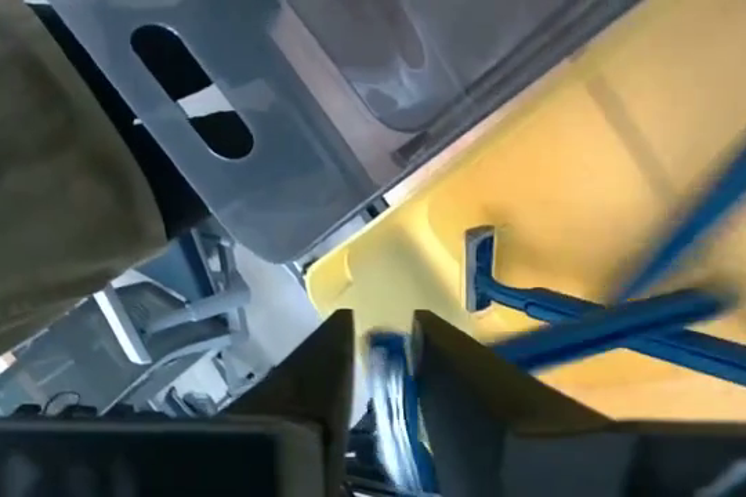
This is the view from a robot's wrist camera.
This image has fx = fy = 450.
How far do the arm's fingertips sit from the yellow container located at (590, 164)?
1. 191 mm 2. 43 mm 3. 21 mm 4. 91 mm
4

